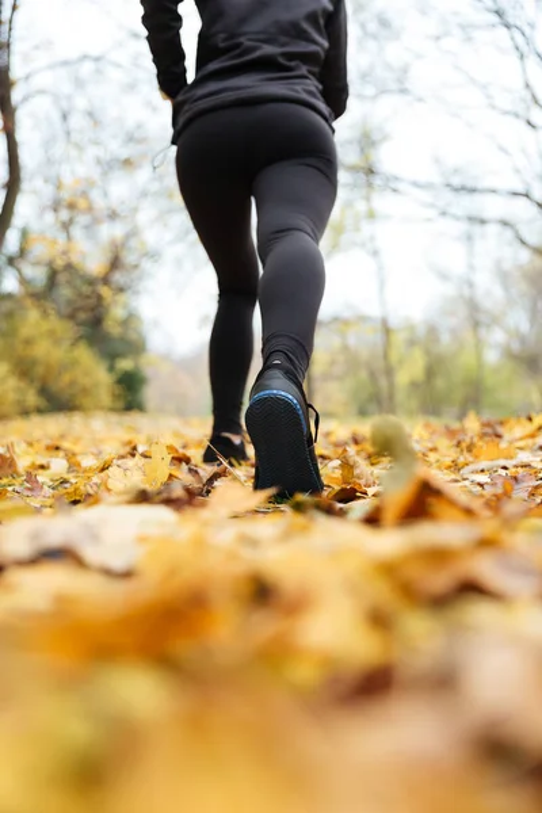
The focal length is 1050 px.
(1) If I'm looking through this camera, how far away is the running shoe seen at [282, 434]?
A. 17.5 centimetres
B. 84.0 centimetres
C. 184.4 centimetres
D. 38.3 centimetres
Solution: C.
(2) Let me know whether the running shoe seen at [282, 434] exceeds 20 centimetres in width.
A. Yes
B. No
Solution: B.
